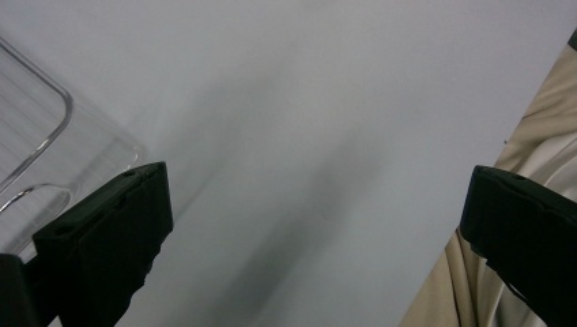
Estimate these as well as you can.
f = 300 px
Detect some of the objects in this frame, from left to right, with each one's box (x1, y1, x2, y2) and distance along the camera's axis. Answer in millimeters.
beige cloth: [401, 46, 577, 327]; 235 mm
white cloth: [495, 132, 577, 327]; 252 mm

